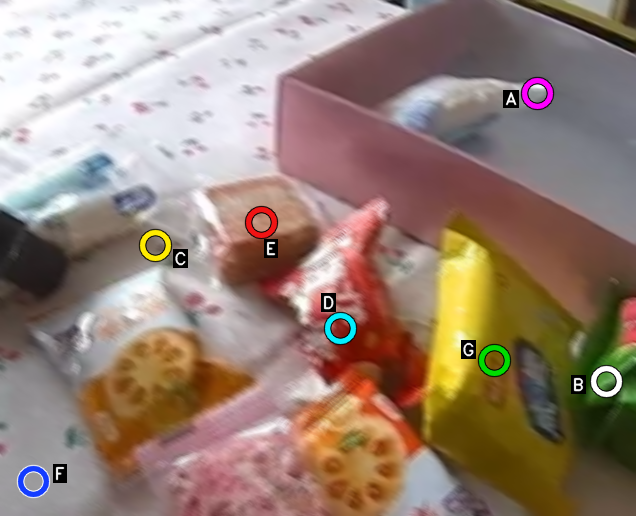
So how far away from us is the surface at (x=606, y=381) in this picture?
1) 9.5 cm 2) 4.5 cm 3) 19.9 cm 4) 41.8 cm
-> 3) 19.9 cm
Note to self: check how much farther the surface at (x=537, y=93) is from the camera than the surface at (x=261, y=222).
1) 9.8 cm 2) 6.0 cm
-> 1) 9.8 cm
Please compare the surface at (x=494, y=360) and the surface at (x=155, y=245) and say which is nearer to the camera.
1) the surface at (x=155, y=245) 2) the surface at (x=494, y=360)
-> 2) the surface at (x=494, y=360)
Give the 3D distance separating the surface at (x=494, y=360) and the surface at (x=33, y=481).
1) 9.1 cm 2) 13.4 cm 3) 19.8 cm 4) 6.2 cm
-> 2) 13.4 cm
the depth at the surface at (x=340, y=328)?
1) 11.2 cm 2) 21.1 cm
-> 2) 21.1 cm
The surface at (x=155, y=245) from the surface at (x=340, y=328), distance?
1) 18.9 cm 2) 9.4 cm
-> 2) 9.4 cm
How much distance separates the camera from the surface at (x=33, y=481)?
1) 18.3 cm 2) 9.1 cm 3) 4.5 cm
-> 1) 18.3 cm
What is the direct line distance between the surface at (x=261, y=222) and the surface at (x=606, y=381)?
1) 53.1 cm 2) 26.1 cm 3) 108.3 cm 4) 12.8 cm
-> 4) 12.8 cm
